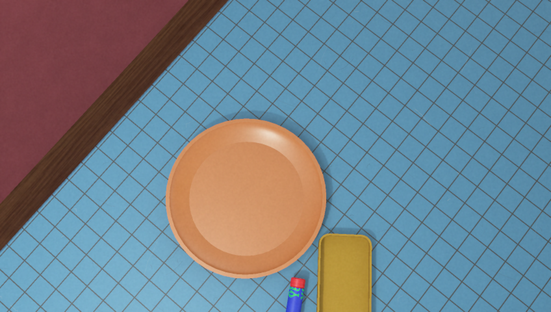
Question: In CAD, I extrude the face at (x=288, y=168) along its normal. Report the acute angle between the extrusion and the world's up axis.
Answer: Approximately 0°

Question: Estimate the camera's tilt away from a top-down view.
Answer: Approximately 11°

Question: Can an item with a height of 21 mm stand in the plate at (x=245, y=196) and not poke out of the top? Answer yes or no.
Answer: No

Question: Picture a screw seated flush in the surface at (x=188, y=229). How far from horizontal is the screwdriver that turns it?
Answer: Approximately 65°

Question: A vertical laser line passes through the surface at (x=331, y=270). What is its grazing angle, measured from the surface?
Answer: Approximately 90°

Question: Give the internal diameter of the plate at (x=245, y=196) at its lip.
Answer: Approximately 149 mm

